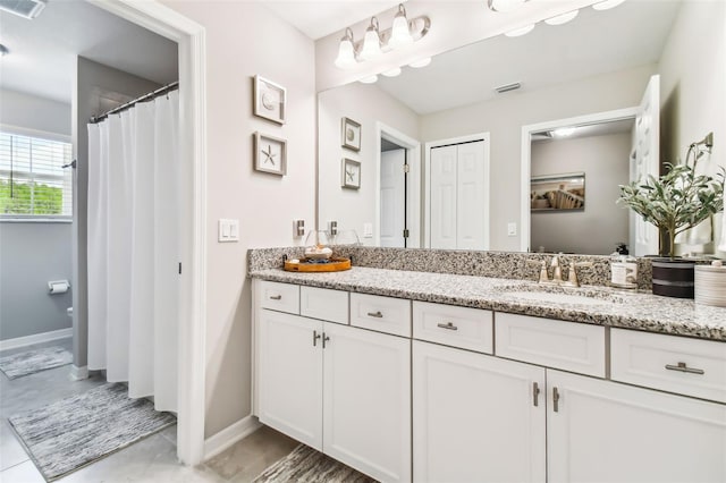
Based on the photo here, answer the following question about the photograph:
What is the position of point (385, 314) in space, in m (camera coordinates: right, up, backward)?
(0.09, -0.29, -1.37)

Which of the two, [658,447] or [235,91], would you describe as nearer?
[658,447]

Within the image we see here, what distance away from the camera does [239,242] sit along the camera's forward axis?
72.2 inches

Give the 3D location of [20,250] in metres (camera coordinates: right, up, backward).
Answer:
(-3.22, -0.08, -3.24)

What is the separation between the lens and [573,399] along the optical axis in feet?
3.27

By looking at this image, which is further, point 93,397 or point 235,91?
point 93,397

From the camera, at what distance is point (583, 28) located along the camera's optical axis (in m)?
1.48

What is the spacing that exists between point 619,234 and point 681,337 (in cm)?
70

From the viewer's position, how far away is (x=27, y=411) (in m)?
2.09

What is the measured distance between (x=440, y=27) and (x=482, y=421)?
1.85 metres

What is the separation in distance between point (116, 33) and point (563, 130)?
275 cm

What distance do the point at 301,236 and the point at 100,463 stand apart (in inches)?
58.9

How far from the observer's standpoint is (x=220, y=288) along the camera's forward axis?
1.74m

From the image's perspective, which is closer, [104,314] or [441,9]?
[441,9]

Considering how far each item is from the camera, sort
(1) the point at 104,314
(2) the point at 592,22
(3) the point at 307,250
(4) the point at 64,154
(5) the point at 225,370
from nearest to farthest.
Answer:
(2) the point at 592,22 < (5) the point at 225,370 < (3) the point at 307,250 < (1) the point at 104,314 < (4) the point at 64,154

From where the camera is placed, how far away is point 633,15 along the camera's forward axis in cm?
138

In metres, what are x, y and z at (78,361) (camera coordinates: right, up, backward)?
(-2.12, -0.89, -2.57)

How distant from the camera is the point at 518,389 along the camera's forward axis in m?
1.08

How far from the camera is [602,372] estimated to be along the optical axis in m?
0.96

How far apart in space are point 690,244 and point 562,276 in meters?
0.44

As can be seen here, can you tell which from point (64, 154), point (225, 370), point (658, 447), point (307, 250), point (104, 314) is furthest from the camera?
point (64, 154)

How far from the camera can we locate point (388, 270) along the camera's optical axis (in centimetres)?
201

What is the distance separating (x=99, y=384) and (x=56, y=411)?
38cm
